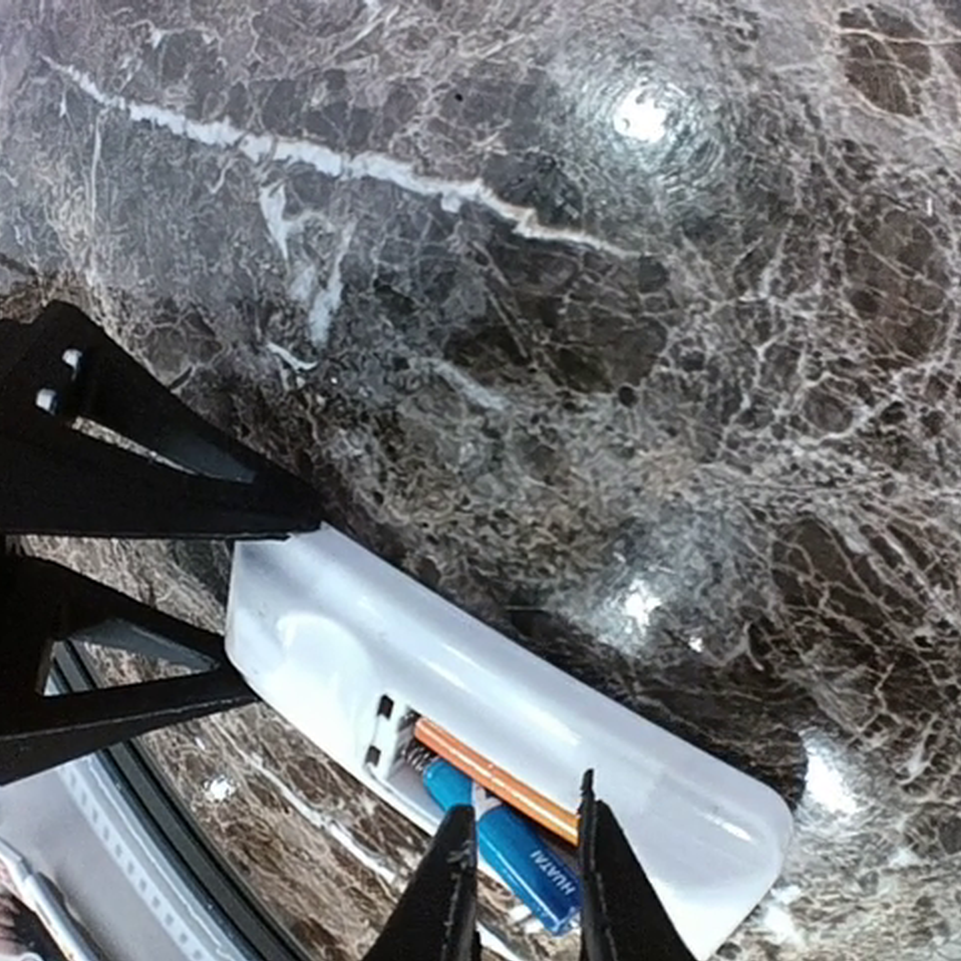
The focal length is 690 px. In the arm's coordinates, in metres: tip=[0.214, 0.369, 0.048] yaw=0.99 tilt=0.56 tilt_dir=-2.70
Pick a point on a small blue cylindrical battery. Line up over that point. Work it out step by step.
Small blue cylindrical battery: pixel (524, 861)
Spot straight below the gripper: (578, 773)
Error right in the picture ≈ 0.008 m, ignoring height (the point only appears left of the landing spot because of the viewpoint)
Error up in the picture ≈ 0.009 m, ignoring height (the point only appears below the landing spot because of the viewpoint)
Picture right, in the arm's axes = (cos(yaw), sin(yaw)) = (cos(0.99), sin(0.99)) = (0.549, 0.836)
Picture up, in the arm's axes = (-sin(yaw), cos(yaw)) = (-0.836, 0.549)
Move = error right · picture right + error up · picture up = 0.008 · (0.549, 0.836) + 0.009 · (-0.836, 0.549) = (-0.003, 0.012) m
New position = tip + move = (0.214, 0.369) + (-0.003, 0.012) = (0.211, 0.381) m
Distance to move = √((-0.003)² + 0.012²) = 0.012 m
Lined up before the move (within 0.02 m)? 0.012 < 0.02, so yes
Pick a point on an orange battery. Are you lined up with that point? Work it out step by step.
Orange battery: pixel (430, 733)
Spot straight below the gripper: (578, 773)
Error right in the picture ≈ -0.030 m
Error up in the picture ≈ 0.000 m
Picture right, in the arm's axes = (cos(yaw), sin(yaw)) = (cos(0.99), sin(0.99)) = (0.549, 0.836)
Picture up, in the arm's axes = (-sin(yaw), cos(yaw)) = (-0.836, 0.549)
Move = error right · picture right + error up · picture up = -0.030 · (0.549, 0.836) + 0.000 · (-0.836, 0.549) = (-0.016, -0.025) m
New position = tip + move = (0.214, 0.369) + (-0.016, -0.025) = (0.198, 0.344) m
Distance to move = √((-0.016)² + (-0.025)²) = 0.030 m
Lined up (within 0.02 m)? 0.030 ≥ 0.02, so no
